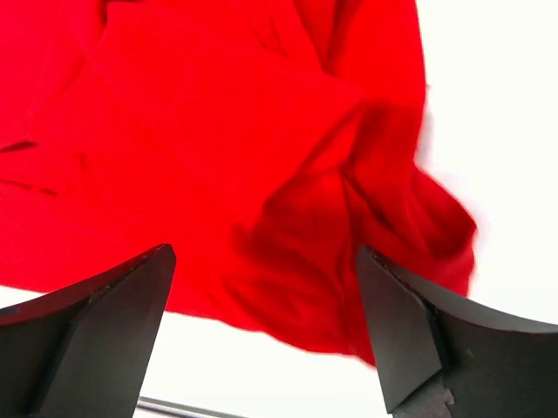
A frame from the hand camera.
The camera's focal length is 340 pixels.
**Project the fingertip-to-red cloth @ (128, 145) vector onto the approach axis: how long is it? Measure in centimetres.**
7

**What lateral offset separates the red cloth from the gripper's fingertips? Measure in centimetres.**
8 left

